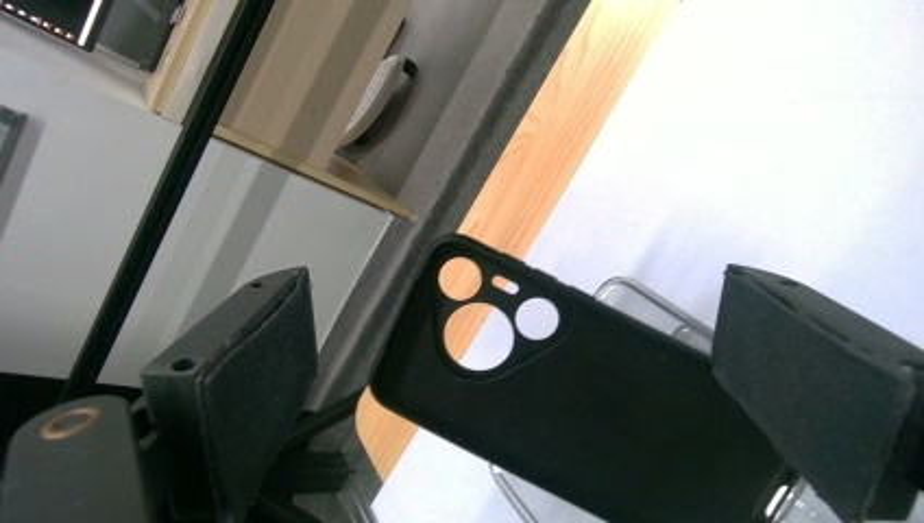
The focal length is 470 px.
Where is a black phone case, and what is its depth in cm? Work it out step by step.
Location: (602, 412)
Opposite edges: (402, 310), (772, 495)
Size in the image = sqrt((772 - 402)^2 + (495 - 310)^2) = 414 px
True size: about 16.3 cm
Depth = focal length * true size / size in the image = 470 * 16.3 / 414 = 18.5 cm
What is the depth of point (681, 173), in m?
0.256
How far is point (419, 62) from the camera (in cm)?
171.8
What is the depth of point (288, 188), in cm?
122.4
